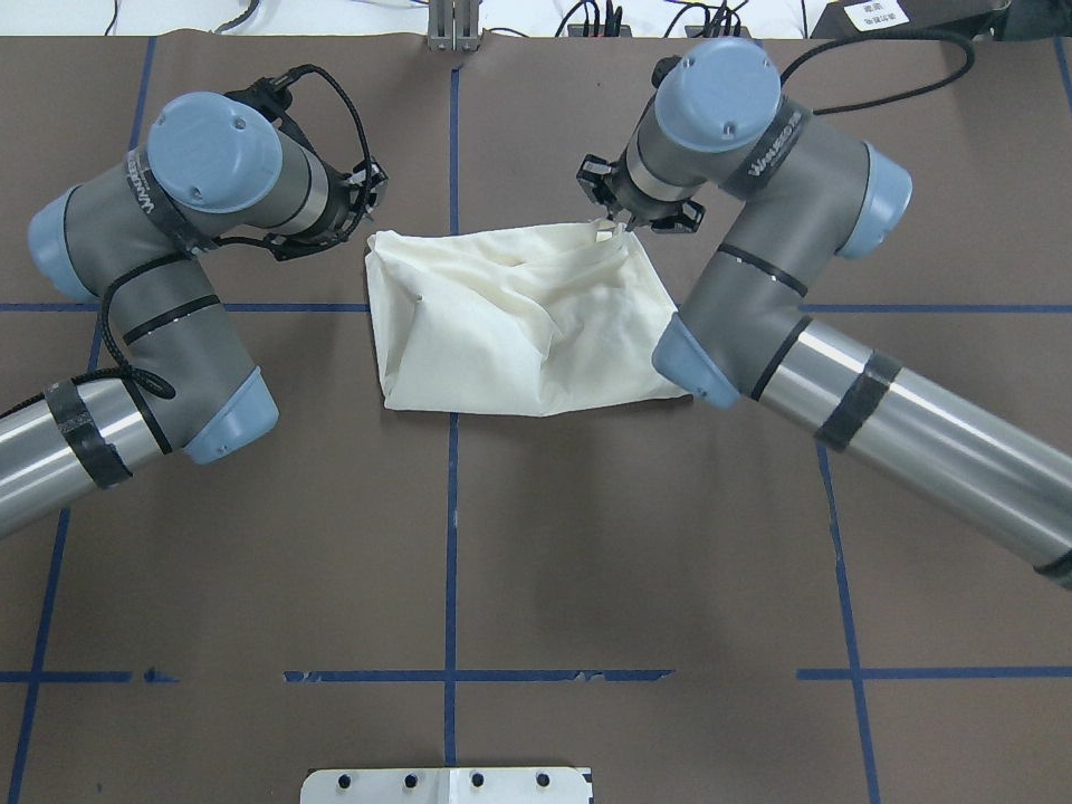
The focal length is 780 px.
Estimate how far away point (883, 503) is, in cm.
82.1
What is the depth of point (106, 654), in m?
0.761
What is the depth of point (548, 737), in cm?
73.8
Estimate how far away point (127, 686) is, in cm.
74.9
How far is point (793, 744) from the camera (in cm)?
73.7
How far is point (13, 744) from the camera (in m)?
0.731
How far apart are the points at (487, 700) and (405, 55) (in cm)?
79.6
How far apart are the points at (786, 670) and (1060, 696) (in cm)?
26.7
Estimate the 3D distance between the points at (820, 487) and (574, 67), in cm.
61.1
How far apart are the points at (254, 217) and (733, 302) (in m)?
0.355
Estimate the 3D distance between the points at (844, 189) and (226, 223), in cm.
43.6
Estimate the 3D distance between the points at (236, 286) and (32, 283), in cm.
23.4
